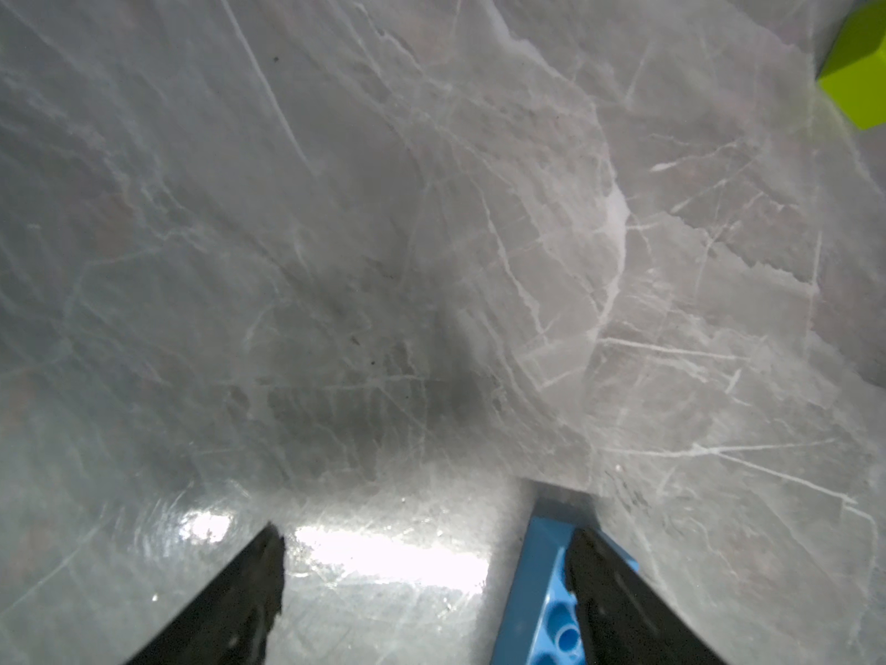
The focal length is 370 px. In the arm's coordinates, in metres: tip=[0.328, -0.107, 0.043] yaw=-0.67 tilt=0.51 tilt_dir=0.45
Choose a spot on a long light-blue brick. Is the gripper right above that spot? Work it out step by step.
Long light-blue brick: pixel (541, 580)
Going straight down, the gripper lands at: (413, 494)
Offset right in the image ≈ 0.040 m
Offset up in the image ≈ -0.025 m
Image right, in the arm's axes = (cos(yaw), sin(yaw)) = (cos(-0.67), sin(-0.67)) = (0.784, -0.621)
Image up, in the arm's axes = (-sin(yaw), cos(yaw)) = (0.621, 0.784)
Move = offset right * image right + offset up * image up = 0.040 * (0.784, -0.621) + (-0.025) * (0.621, 0.784) = (0.016, -0.044) m
Goal = tip + move = (0.328, -0.107) + (0.016, -0.044) = (0.344, -0.151) m
Distance to move = sqrt(0.016^2 + (-0.044)^2) = 0.047 m
Lined up (within 0.02 m)? 0.047 >= 0.02, so no
